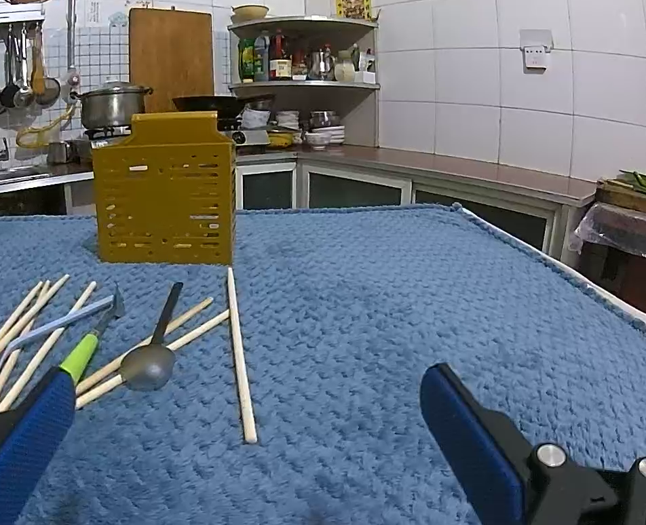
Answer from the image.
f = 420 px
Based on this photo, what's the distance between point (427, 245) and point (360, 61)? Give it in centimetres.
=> approx 161 centimetres
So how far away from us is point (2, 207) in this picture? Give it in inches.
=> Close to 39 inches.
